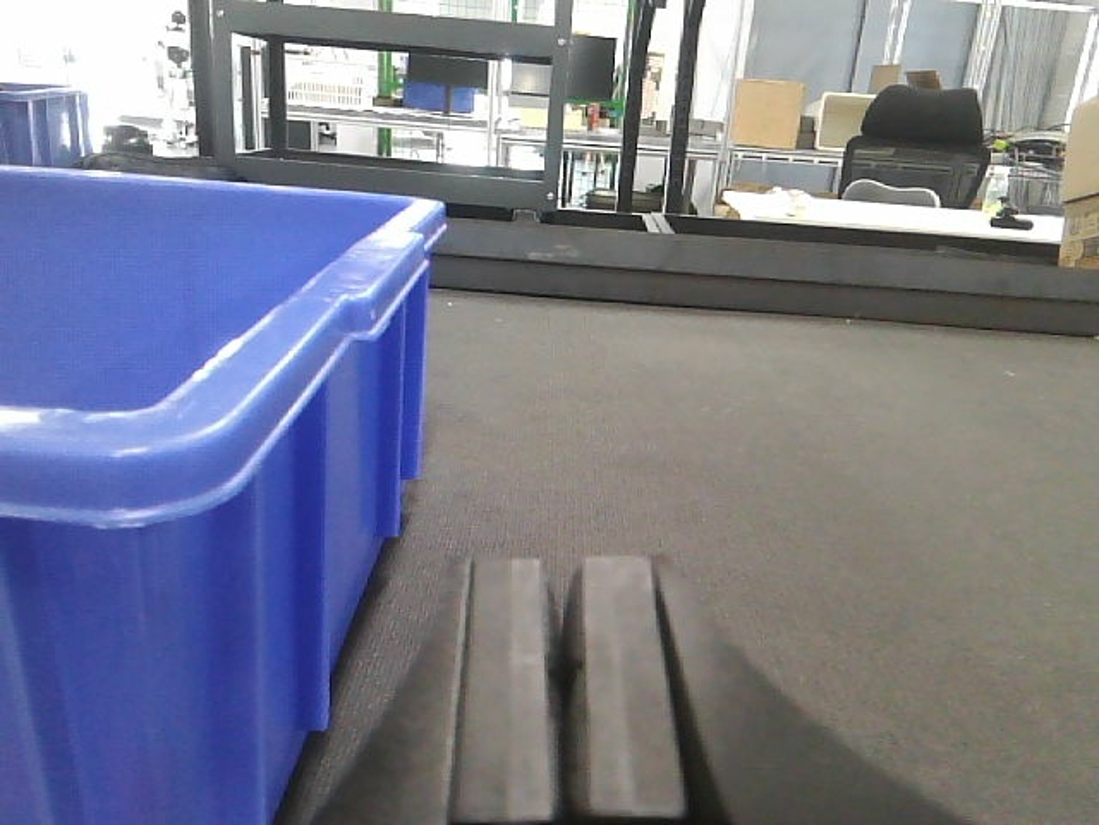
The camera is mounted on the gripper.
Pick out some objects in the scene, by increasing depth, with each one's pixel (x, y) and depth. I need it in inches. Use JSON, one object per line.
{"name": "blue plastic bin", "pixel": [212, 392], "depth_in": 7.1}
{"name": "cardboard box", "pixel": [1080, 177], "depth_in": 45.9}
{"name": "blue plastic bin", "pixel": [40, 124], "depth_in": 58.8}
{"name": "black office chair", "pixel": [933, 140], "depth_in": 120.3}

